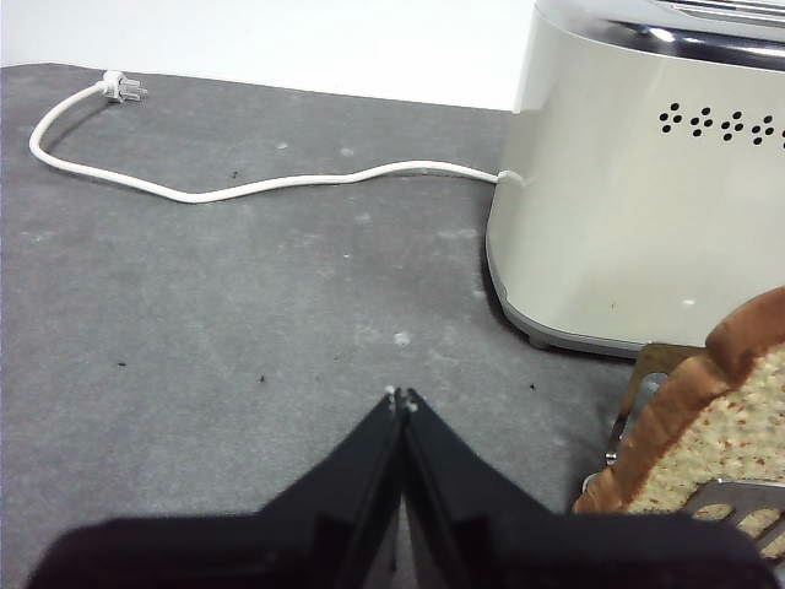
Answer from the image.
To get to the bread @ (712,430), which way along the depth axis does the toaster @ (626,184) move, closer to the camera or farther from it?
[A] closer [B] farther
[A] closer
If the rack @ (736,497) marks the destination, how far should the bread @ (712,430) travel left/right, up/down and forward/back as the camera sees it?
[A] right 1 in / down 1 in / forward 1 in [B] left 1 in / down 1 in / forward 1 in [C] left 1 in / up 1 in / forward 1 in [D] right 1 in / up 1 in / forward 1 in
[A] right 1 in / down 1 in / forward 1 in
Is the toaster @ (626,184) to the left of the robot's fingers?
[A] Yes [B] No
[B] No
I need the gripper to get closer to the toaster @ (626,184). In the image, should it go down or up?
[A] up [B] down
[A] up
